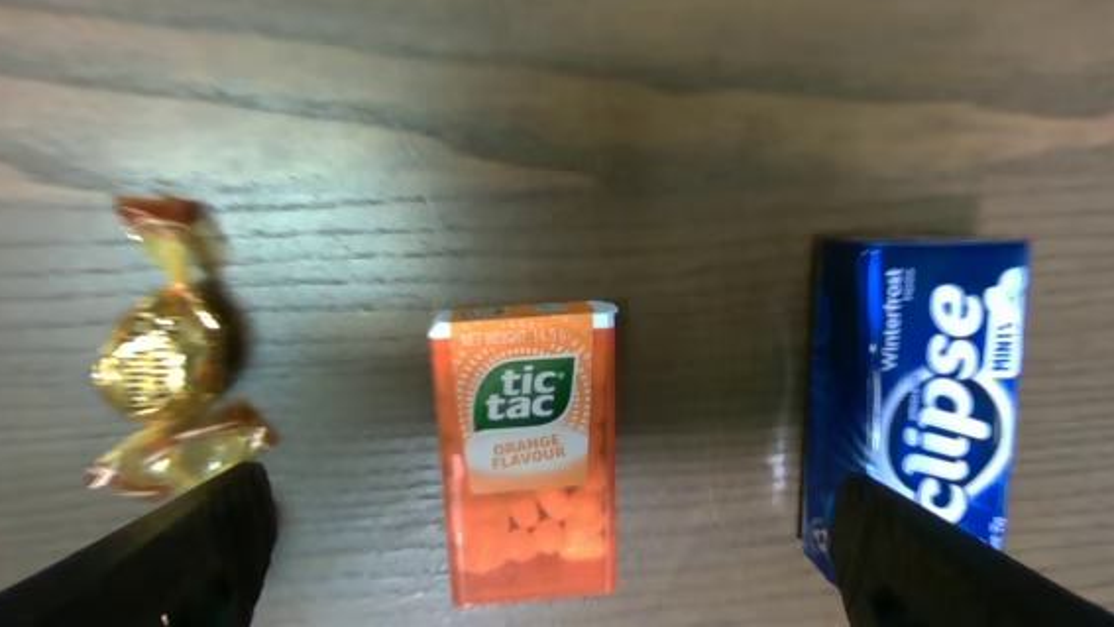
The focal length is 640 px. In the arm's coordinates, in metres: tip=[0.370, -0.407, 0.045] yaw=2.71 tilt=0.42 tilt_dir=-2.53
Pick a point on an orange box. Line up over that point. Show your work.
Orange box: pixel (527, 449)
Spot straight below the gripper: (513, 433)
Error right in the image ≈ 0.003 m
Error up in the image ≈ -0.003 m
Image right, in the arm's axes = (cos(yaw), sin(yaw)) = (cos(2.71), sin(2.71)) = (-0.908, 0.418)
Image up, in the arm's axes = (-sin(yaw), cos(yaw)) = (-0.418, -0.908)
Move = error right · image right + error up · image up = 0.003 · (-0.908, 0.418) + (-0.003) · (-0.418, -0.908) = (-0.001, 0.004) m
New position = tip + move = (0.370, -0.407) + (-0.001, 0.004) = (0.369, -0.403) m
Distance to move = √((-0.001)² + 0.004²) = 0.004 m
Already lined up (within 0.02 m)? 0.004 < 0.02, so yes
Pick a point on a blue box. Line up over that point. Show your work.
Blue box: pixel (926, 409)
Spot straight below the gripper: (513, 433)
Error right in the image ≈ 0.083 m
Error up in the image ≈ 0.005 m
Image right, in the arm's axes = (cos(yaw), sin(yaw)) = (cos(2.71), sin(2.71)) = (-0.908, 0.418)
Image up, in the arm's axes = (-sin(yaw), cos(yaw)) = (-0.418, -0.908)
Move = error right · image right + error up · image up = 0.083 · (-0.908, 0.418) + 0.005 · (-0.418, -0.908) = (-0.077, 0.030) m
New position = tip + move = (0.370, -0.407) + (-0.077, 0.030) = (0.293, -0.377) m
Distance to move = √((-0.077)² + 0.030²) = 0.083 m
Already lined up (within 0.02 m)? 0.083 ≥ 0.02, so no
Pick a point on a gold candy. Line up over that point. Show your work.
Gold candy: pixel (171, 346)
Spot straight below the gripper: (513, 433)
Error right in the image ≈ -0.067 m
Error up in the image ≈ 0.018 m
Image right, in the arm's axes = (cos(yaw), sin(yaw)) = (cos(2.71), sin(2.71)) = (-0.908, 0.418)
Image up, in the arm's axes = (-sin(yaw), cos(yaw)) = (-0.418, -0.908)
Move = error right · image right + error up · image up = -0.067 · (-0.908, 0.418) + 0.018 · (-0.418, -0.908) = (0.053, -0.044) m
New position = tip + move = (0.370, -0.407) + (0.053, -0.044) = (0.423, -0.451) m
Distance to move = √(0.053² + (-0.044)²) = 0.069 m
Already lined up (within 0.02 m)? 0.069 ≥ 0.02, so no
